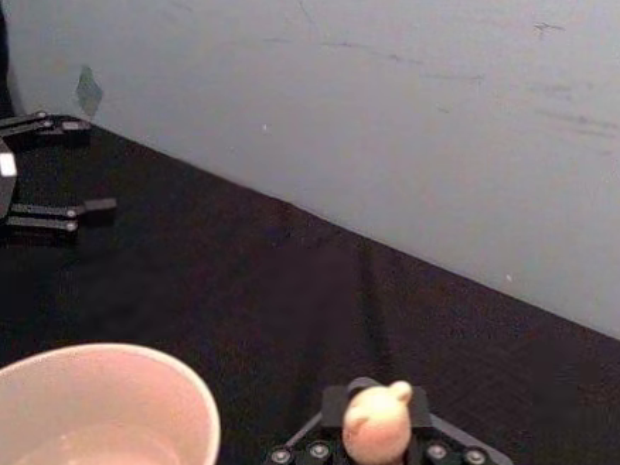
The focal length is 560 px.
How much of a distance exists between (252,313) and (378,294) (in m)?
0.10

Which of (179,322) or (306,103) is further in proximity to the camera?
(306,103)

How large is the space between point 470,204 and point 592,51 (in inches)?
6.09

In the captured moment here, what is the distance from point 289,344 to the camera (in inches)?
16.20

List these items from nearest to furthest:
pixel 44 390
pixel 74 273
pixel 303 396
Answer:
1. pixel 44 390
2. pixel 303 396
3. pixel 74 273

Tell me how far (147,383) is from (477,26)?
0.34 m

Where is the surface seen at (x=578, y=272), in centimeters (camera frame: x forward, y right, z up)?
(42.8, 21.3, -3.2)

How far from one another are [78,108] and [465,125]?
0.60m

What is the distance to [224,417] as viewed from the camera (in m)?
0.35

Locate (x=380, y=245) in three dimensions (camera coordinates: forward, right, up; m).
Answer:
(0.531, 0.067, -0.012)

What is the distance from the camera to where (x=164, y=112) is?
2.288 ft

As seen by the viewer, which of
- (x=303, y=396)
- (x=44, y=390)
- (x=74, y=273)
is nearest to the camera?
(x=44, y=390)

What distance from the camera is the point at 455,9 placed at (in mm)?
416

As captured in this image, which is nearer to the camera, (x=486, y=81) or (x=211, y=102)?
(x=486, y=81)

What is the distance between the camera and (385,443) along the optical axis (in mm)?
133

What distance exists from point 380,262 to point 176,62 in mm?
341

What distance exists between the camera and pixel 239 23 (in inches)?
22.14

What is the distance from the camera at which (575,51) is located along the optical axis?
372 mm

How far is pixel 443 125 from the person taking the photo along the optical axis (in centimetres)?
45.9

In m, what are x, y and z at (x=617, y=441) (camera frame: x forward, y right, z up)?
(0.335, 0.192, -0.131)

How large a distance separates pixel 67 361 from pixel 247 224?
285 mm

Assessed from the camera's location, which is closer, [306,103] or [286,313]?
[286,313]

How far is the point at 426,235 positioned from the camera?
0.51m
